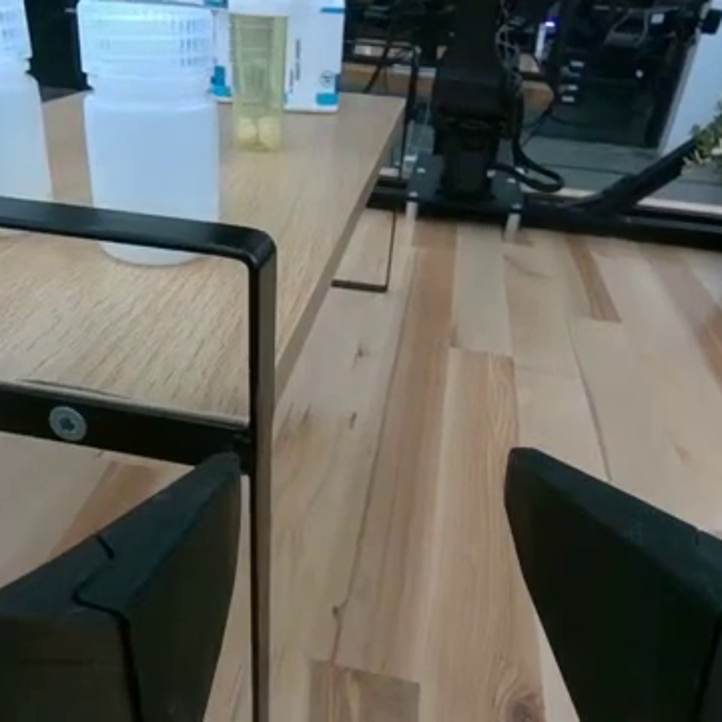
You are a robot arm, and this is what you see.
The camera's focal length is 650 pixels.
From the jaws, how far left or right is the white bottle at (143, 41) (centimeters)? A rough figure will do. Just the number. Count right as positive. -5
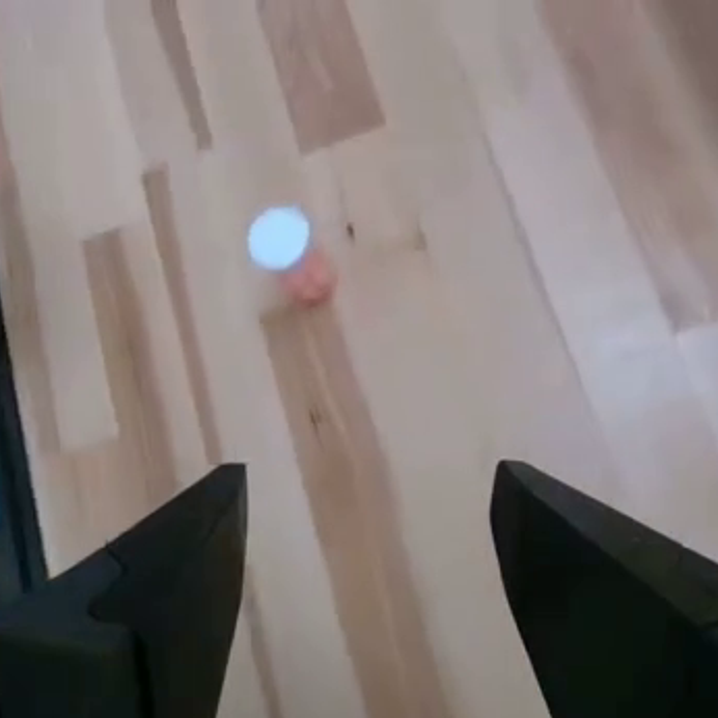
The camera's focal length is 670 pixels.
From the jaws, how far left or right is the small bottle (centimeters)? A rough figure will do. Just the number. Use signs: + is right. -2
